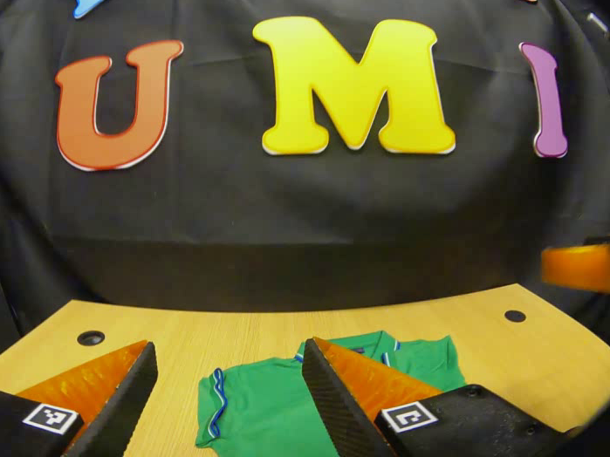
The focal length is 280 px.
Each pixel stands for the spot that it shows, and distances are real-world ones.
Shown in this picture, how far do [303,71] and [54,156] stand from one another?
49.7 cm

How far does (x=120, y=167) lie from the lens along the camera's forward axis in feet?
1.277

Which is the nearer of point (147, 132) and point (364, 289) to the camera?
point (147, 132)

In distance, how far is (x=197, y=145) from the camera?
0.394 metres

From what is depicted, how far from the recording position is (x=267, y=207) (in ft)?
1.421

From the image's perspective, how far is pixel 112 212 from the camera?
0.406 meters

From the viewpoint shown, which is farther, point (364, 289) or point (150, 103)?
point (364, 289)

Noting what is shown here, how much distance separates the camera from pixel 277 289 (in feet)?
1.621

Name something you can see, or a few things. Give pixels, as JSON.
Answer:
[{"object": "table", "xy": [165, 326]}]

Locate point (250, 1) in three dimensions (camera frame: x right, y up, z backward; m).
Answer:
(-0.061, 0.456, -0.334)

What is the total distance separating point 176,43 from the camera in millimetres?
338

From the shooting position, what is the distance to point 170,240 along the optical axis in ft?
1.429

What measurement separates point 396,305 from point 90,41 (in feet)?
2.851

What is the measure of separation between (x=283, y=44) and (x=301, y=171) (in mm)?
239

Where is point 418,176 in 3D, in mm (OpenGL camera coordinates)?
(201, 94, -450)

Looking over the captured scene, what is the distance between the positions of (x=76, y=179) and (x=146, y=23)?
370mm

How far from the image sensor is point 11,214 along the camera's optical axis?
364 mm
